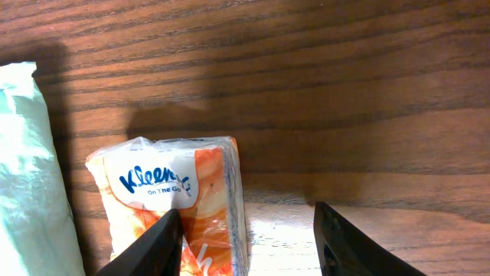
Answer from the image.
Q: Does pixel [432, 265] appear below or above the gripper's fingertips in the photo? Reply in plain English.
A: Pixel [432, 265] appears below the gripper's fingertips in the photo.
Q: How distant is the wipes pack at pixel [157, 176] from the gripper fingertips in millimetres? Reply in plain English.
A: I estimate 37 millimetres.
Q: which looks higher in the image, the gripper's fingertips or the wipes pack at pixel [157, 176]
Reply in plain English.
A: In the image, the wipes pack at pixel [157, 176] appears higher than the gripper's fingertips.
